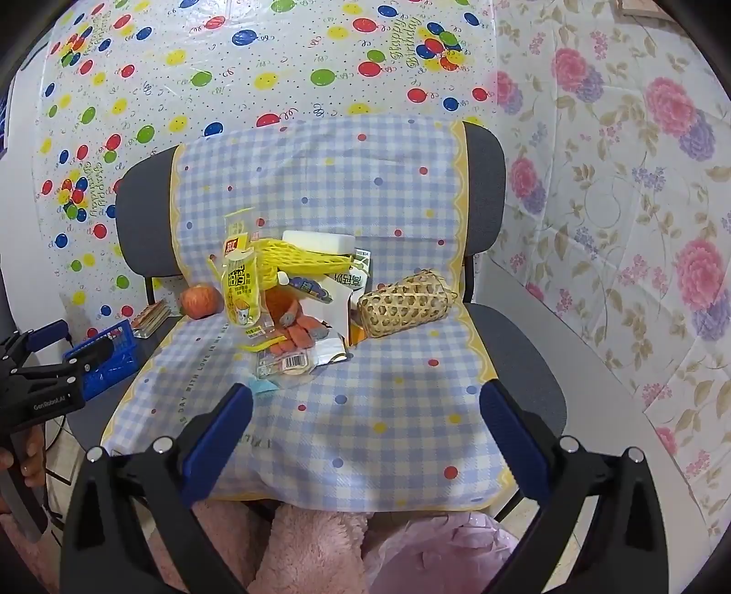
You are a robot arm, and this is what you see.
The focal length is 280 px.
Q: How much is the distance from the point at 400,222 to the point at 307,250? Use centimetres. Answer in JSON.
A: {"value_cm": 18.3}
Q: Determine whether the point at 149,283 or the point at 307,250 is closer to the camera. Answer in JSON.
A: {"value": "point at 307,250"}
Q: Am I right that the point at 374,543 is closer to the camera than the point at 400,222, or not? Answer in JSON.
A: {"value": true}
